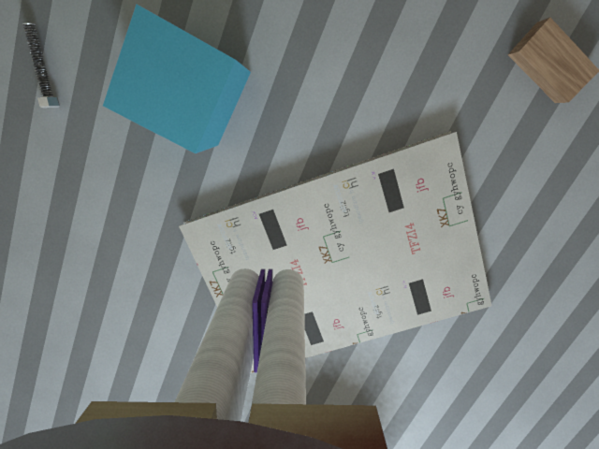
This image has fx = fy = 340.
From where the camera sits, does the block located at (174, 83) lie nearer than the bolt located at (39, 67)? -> Yes
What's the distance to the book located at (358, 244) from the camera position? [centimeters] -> 22.1 centimeters
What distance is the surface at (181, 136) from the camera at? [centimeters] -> 16.5 centimeters
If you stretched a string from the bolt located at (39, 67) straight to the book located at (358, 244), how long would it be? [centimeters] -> 21.3 centimeters
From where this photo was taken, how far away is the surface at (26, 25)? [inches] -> 7.4 inches
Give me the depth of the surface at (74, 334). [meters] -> 0.255 meters
